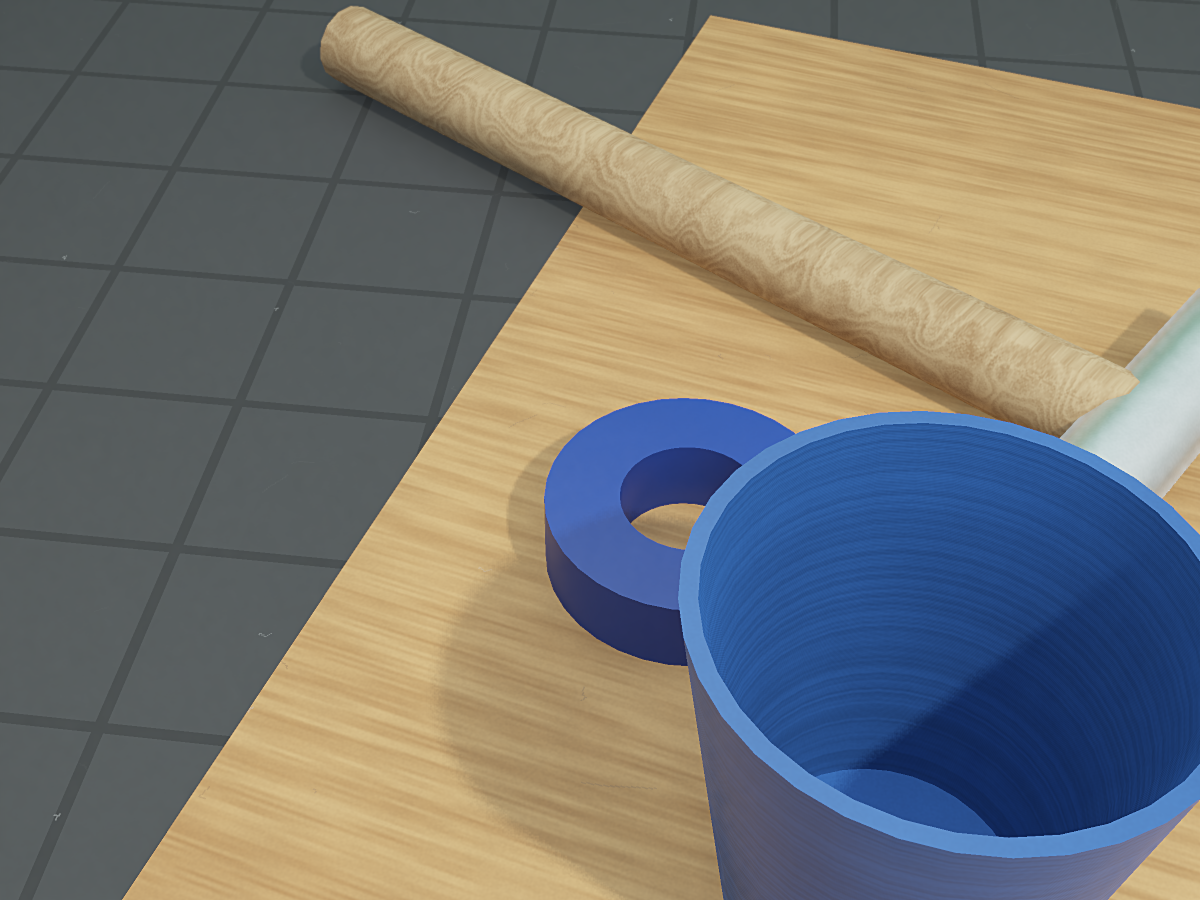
- Using depth, how far is the hammer seen at (796, 258) from the spot at (590, 322)?
A. 9.5 cm
B. 2.2 cm
C. 5.9 cm
D. 3.6 cm
- C
- how far away is the spot at (1000, 6) from the spot at (1019, 378)
A. 15.6 cm
B. 10.5 cm
C. 23.2 cm
- C
- does the camera sit more than 94 cm from the hammer seen at (796, 258)
A. Yes
B. No
- B
- Along the viewing direction, how far away is the spot at (665, 477)?
A. 224.3 cm
B. 35.1 cm
C. 65.2 cm
D. 120.9 cm
- B
